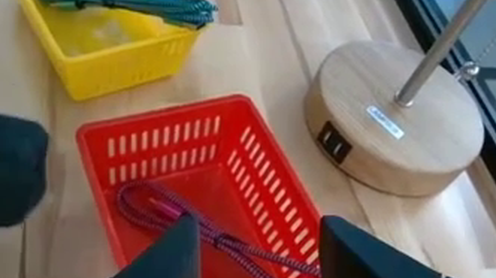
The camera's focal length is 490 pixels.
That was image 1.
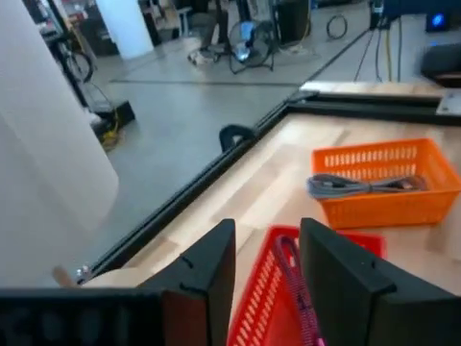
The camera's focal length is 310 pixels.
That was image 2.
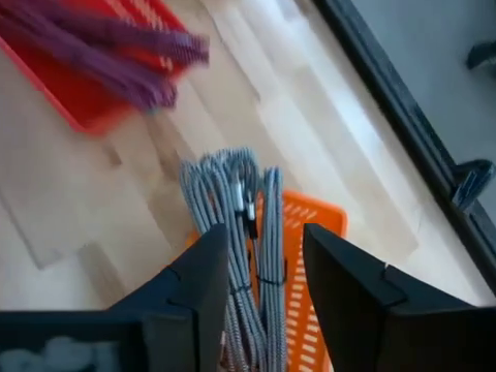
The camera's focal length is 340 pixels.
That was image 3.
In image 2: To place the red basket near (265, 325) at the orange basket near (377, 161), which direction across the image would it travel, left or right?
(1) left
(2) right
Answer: (2)
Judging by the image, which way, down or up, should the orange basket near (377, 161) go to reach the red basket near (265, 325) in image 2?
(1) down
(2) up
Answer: (1)
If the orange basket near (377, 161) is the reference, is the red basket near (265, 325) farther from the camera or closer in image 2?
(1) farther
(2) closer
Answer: (2)
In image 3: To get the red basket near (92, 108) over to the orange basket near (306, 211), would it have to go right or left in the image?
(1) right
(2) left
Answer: (1)
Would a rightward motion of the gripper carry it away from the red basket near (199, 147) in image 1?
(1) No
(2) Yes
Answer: (2)
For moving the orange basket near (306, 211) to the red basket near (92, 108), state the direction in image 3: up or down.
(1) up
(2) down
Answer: (1)
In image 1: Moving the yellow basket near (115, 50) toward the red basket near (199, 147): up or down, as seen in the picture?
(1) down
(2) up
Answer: (1)
